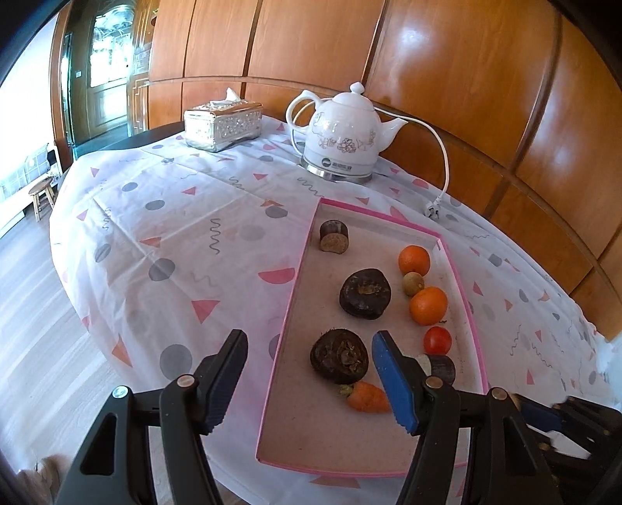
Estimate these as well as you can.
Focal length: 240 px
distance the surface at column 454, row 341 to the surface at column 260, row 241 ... 249 millimeters
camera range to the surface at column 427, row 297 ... 208 millimeters
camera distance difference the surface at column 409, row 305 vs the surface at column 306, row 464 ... 117 millimeters
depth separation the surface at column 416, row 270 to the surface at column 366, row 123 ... 109 millimeters
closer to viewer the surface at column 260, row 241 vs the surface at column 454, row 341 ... The surface at column 454, row 341
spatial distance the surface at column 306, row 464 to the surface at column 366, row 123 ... 471 millimeters
